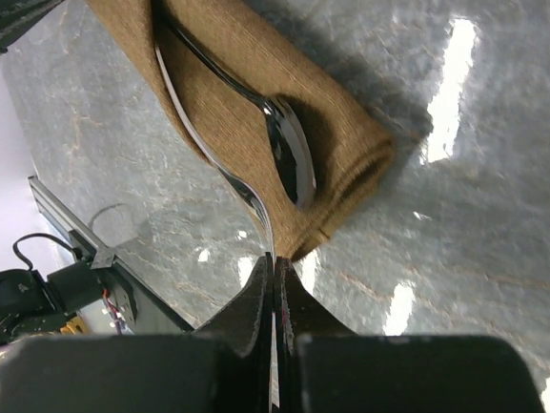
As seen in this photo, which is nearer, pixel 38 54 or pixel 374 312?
pixel 374 312

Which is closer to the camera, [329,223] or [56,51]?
[329,223]

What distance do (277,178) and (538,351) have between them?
124mm

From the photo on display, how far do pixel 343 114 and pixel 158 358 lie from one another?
11.5cm

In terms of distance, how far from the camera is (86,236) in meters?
0.56

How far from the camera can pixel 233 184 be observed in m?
0.21

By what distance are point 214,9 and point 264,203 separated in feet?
0.29

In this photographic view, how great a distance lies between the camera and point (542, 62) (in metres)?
0.10

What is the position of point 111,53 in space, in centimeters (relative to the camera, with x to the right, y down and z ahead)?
(-12.7, -11.9, 29.2)

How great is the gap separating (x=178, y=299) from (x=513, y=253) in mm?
317

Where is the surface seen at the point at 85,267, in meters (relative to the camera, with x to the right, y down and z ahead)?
(-0.264, 0.085, 0.519)

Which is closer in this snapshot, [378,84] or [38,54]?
[378,84]

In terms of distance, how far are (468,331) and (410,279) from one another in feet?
0.10

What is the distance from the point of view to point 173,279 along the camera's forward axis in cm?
36.7

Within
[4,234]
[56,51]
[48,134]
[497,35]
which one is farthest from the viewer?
[4,234]

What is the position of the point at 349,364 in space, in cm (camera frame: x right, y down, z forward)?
(0.7, 1.4, 3.3)

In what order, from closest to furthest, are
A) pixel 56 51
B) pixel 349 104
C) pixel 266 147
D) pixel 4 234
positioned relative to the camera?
pixel 349 104 → pixel 266 147 → pixel 56 51 → pixel 4 234

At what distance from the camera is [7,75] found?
55.1 cm

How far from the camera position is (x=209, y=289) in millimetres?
316

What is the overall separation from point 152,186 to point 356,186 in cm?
22.6

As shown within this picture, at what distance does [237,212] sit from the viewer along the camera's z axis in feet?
0.80

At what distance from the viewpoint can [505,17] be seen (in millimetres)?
108

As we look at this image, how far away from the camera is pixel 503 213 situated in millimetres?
126
